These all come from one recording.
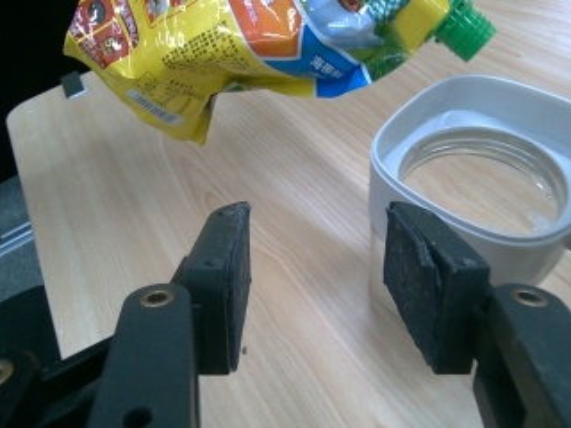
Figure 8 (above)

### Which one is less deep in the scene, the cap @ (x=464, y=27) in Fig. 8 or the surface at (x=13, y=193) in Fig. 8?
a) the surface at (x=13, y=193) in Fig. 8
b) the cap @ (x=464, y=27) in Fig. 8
b)

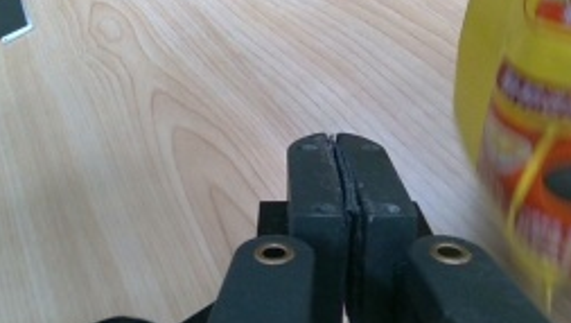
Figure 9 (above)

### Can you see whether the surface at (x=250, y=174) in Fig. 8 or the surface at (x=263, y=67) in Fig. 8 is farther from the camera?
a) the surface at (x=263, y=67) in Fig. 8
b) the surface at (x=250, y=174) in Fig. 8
b)

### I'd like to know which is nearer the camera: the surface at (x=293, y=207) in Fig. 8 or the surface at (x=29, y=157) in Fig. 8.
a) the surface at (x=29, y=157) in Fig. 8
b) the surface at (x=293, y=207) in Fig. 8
b)

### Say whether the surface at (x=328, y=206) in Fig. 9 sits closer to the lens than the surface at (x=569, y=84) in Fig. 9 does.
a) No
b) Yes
b)

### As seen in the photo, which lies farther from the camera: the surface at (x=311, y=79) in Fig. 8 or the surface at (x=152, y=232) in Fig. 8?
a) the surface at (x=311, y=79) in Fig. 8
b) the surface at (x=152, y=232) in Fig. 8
b)

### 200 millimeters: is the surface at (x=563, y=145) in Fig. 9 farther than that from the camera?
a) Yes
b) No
b)

